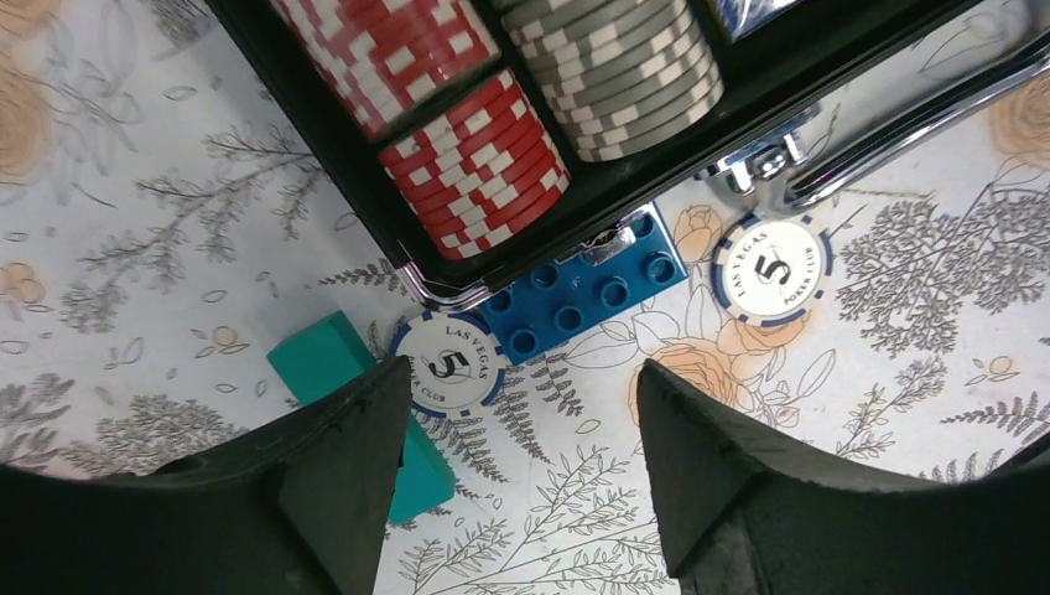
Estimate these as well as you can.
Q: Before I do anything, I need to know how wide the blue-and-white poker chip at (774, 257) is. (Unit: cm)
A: 4.0 centimeters
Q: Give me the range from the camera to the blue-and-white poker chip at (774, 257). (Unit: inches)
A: 6.9 inches
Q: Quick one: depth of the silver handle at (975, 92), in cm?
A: 15.5 centimeters
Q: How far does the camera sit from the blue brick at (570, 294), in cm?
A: 16.7 centimeters
